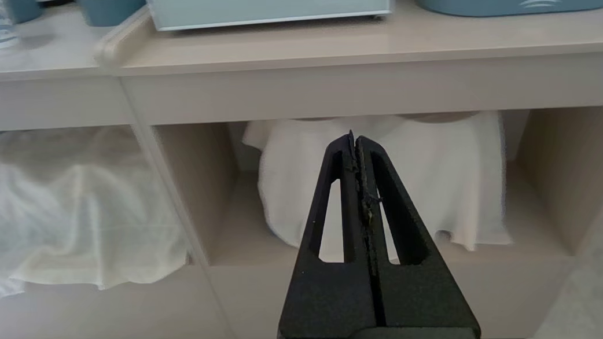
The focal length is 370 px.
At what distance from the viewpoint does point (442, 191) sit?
30.67 inches

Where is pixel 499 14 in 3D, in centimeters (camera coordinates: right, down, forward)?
(31.7, -24.9, 58.0)

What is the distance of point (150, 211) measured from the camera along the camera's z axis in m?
0.875

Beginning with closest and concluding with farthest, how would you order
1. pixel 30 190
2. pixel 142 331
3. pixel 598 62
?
pixel 598 62, pixel 30 190, pixel 142 331

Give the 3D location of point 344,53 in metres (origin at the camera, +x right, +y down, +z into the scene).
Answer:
(0.060, -0.163, 0.524)

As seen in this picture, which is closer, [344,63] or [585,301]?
[344,63]

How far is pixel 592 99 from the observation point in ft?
1.782

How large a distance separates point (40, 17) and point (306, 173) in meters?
0.634

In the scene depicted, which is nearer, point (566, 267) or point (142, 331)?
point (566, 267)

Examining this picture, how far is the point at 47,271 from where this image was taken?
910 millimetres

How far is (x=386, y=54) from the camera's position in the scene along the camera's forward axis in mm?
514

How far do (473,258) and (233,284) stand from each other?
557 mm

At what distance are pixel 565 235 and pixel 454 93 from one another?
52.2 cm

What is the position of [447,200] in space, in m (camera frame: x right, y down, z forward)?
(0.314, 0.066, 0.792)

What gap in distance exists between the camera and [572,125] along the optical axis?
2.523ft

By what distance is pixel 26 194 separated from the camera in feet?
2.894

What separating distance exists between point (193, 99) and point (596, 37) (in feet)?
1.915

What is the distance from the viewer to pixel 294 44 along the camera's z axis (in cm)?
56.4

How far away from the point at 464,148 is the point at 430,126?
0.087 m

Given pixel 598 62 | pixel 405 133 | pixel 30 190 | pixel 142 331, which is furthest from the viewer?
pixel 142 331

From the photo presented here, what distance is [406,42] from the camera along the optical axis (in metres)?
0.534

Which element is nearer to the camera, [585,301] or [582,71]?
[582,71]

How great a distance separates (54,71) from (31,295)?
704 millimetres
